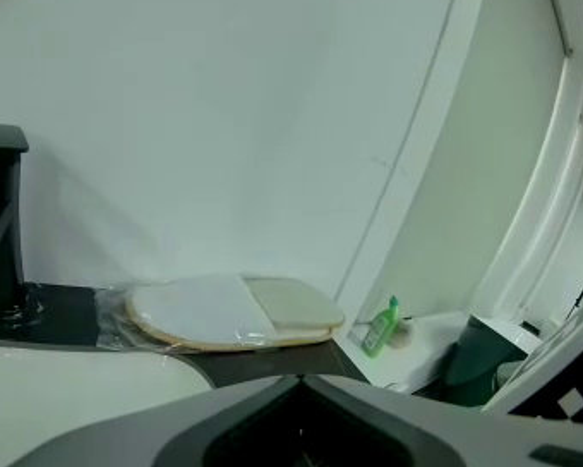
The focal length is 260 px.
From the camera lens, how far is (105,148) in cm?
23.9

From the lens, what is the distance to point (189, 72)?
0.25 meters

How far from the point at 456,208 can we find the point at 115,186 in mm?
1055

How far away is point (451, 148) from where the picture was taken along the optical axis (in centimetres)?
73.0

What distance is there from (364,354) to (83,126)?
1037mm

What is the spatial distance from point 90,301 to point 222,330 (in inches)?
6.72

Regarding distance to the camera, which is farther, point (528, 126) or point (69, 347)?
point (528, 126)

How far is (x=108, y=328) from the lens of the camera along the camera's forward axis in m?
0.25

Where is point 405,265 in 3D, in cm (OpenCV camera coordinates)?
(40.4, 11.0, 86.4)

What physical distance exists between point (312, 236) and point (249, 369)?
0.23 metres

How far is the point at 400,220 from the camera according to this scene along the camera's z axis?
498mm

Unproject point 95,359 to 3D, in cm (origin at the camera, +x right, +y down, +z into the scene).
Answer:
(-20.4, 12.7, 21.4)

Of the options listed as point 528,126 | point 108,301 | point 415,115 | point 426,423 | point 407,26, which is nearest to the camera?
point 426,423

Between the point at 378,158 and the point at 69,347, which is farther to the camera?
the point at 378,158

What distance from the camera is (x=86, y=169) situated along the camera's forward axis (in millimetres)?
237

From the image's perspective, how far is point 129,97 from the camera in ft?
0.76

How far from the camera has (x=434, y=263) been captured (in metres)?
0.99

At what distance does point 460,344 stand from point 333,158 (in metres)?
1.16

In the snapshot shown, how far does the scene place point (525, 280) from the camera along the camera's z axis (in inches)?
63.97

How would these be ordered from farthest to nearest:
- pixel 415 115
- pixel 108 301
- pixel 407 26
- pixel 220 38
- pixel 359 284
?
1. pixel 359 284
2. pixel 415 115
3. pixel 407 26
4. pixel 108 301
5. pixel 220 38

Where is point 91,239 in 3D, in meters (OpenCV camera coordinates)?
(-0.238, 0.004, 0.267)

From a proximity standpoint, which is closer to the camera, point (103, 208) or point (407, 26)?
point (103, 208)

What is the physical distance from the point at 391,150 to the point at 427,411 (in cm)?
42.9
